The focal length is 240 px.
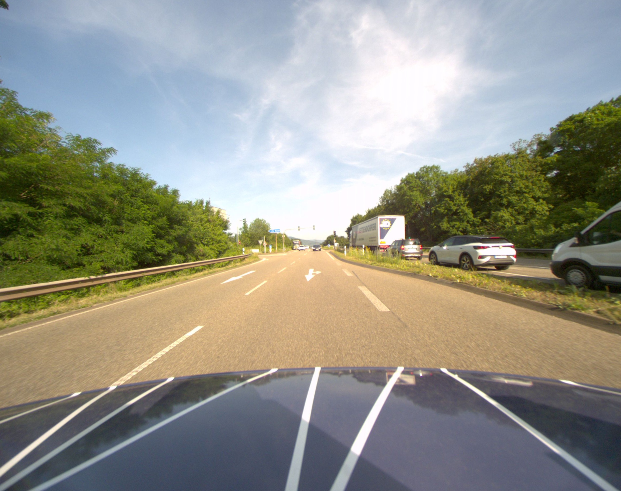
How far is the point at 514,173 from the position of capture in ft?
102

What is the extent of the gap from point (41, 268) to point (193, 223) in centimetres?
1431

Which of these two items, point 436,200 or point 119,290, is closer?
point 119,290

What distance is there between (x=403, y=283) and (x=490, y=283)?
9.23ft

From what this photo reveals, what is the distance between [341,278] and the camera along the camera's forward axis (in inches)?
442

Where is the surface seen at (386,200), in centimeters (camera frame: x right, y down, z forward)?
(1878, -1073, 5874)

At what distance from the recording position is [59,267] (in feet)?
34.5

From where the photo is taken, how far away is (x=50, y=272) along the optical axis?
9496mm

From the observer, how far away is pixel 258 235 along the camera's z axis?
76.9 m

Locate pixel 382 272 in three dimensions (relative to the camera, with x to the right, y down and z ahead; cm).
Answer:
(372, 141, 1244)

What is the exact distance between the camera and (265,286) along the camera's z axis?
991 centimetres

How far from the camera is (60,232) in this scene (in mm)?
11504

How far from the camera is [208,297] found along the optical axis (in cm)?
830

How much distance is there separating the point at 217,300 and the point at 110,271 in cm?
845

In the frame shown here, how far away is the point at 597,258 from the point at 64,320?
1294 cm

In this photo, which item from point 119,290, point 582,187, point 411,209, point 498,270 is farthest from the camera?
point 411,209

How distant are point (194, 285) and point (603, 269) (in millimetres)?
13174

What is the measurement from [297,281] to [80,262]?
945cm

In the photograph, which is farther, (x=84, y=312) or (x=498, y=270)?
(x=498, y=270)

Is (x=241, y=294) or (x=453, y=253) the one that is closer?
(x=241, y=294)

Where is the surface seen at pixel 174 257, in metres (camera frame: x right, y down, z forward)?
(-8.56, 0.78, 15.80)

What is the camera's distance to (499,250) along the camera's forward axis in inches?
383

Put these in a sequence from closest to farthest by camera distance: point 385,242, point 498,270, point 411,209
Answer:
point 498,270 < point 385,242 < point 411,209
